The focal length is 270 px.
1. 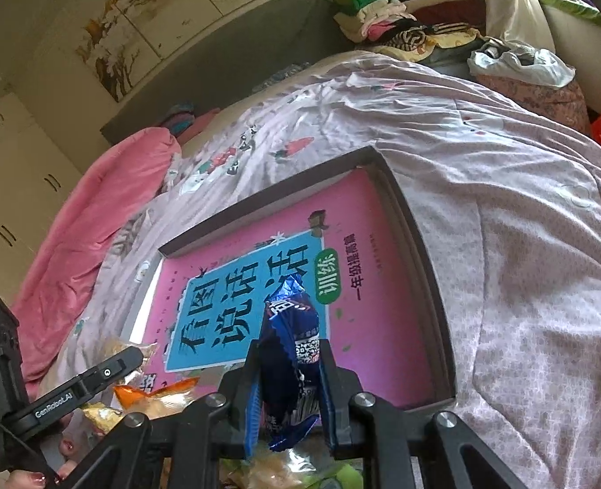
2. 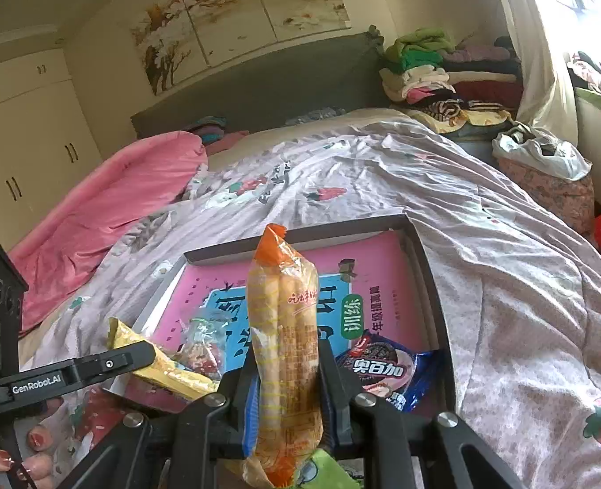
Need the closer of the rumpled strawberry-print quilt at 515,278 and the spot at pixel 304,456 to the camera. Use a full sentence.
The rumpled strawberry-print quilt at 515,278 and the spot at pixel 304,456 differ in depth, and the closer of them is the spot at pixel 304,456.

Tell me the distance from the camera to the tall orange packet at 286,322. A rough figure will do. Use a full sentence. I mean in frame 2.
Measured from the camera, the tall orange packet at 286,322 is 93 mm away.

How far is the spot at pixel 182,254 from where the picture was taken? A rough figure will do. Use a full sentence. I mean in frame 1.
The camera sees the spot at pixel 182,254 at a depth of 338 mm.

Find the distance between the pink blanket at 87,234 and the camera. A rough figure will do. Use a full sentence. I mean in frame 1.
The distance from the camera to the pink blanket at 87,234 is 603 mm.

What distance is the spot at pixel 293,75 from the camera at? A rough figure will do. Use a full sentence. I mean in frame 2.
The distance between the lens and the spot at pixel 293,75 is 1738 mm.

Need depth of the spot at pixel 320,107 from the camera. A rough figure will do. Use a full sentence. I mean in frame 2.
The spot at pixel 320,107 sits 1816 mm from the camera.

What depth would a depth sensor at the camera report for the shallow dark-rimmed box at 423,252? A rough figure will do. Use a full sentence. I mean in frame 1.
The z-distance from the camera to the shallow dark-rimmed box at 423,252 is 143 mm.

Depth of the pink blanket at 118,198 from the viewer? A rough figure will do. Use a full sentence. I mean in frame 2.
The pink blanket at 118,198 has a depth from the camera of 688 mm.

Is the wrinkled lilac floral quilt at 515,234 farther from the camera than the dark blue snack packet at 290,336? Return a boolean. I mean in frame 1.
true

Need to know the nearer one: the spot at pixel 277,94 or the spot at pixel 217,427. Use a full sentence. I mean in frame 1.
Of the spot at pixel 277,94 and the spot at pixel 217,427, the camera is closer to the spot at pixel 217,427.

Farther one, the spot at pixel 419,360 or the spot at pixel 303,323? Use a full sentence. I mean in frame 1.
Of the two, the spot at pixel 419,360 and the spot at pixel 303,323, the farther is the spot at pixel 419,360.

